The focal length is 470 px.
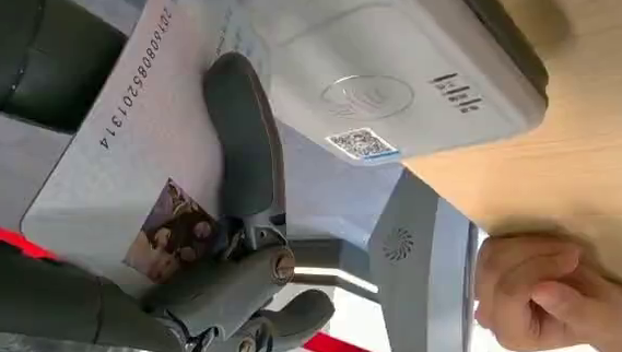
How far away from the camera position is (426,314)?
1.195 meters

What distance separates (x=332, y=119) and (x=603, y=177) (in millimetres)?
159

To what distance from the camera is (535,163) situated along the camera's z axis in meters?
0.258

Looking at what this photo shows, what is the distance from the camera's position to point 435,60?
0.144 m

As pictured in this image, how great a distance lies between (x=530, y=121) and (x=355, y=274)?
3325mm

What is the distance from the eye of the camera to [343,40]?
0.142 meters

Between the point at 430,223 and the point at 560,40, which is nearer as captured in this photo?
the point at 560,40

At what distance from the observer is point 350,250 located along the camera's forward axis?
11.155 ft

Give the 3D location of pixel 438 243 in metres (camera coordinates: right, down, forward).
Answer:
(0.332, 0.178, 1.296)

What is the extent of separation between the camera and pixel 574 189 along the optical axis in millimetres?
278

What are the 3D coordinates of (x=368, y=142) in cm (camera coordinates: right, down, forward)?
(2.3, -1.3, 19.6)

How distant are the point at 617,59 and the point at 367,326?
347.0 centimetres

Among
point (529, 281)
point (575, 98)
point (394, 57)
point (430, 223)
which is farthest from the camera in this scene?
point (430, 223)

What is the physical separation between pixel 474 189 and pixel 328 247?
3.144 m

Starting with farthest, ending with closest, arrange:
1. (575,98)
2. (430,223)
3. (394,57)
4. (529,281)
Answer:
(430,223)
(529,281)
(575,98)
(394,57)

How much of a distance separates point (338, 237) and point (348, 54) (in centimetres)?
320.9

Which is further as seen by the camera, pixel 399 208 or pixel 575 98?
pixel 399 208

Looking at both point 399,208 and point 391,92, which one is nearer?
point 391,92

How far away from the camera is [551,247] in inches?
13.40

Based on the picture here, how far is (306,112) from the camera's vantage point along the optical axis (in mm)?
181

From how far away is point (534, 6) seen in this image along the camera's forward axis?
159 mm

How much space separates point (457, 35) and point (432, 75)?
17 mm

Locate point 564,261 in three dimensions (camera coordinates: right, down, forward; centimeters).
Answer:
(16.6, 5.7, 33.2)
